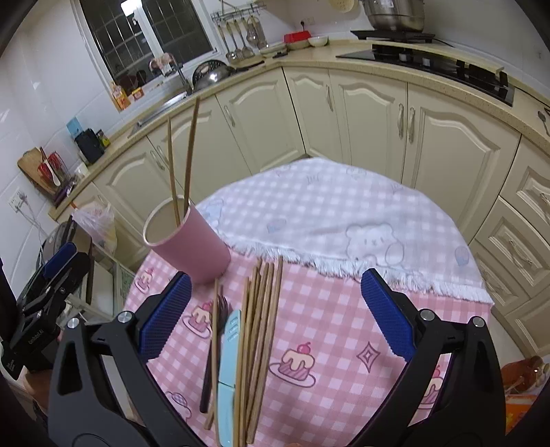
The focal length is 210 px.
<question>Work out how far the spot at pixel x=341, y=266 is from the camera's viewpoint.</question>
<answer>24.4 centimetres.</answer>
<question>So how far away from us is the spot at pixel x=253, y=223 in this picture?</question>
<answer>34.0 centimetres.</answer>
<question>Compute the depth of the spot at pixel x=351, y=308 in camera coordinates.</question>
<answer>21.2 centimetres.</answer>
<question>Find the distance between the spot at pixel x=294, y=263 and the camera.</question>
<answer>27.4 centimetres.</answer>
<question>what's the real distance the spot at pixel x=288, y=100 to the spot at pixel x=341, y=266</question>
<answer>122.9 centimetres.</answer>
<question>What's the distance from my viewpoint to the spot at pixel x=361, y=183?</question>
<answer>32.5 centimetres.</answer>
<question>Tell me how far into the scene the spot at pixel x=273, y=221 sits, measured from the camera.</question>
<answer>32.9 centimetres.</answer>
